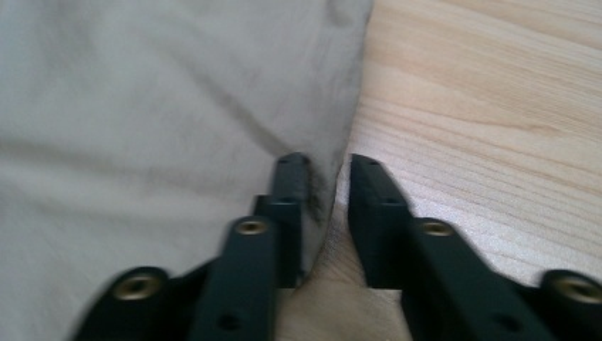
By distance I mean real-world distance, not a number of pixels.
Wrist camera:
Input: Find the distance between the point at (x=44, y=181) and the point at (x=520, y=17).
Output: Approx. 22.9cm
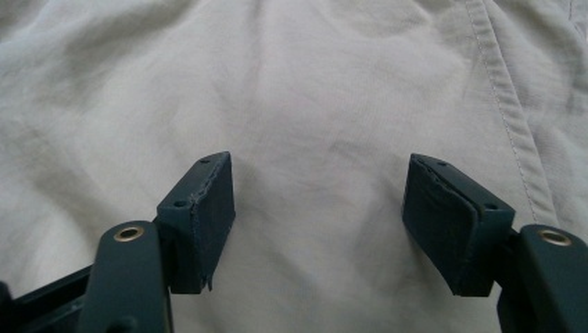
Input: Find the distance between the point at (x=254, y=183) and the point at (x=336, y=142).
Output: Approx. 4.6cm
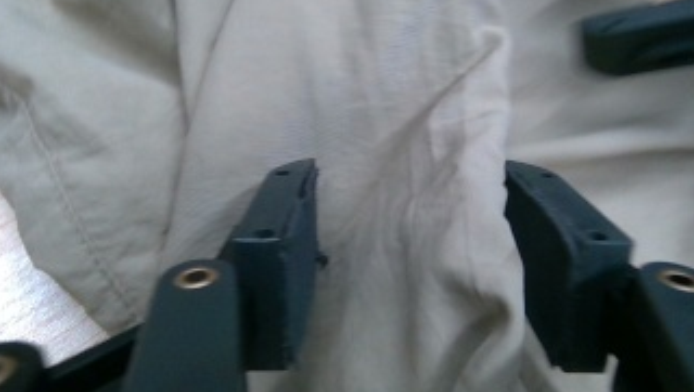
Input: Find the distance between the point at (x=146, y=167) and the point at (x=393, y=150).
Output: Approx. 7.3cm
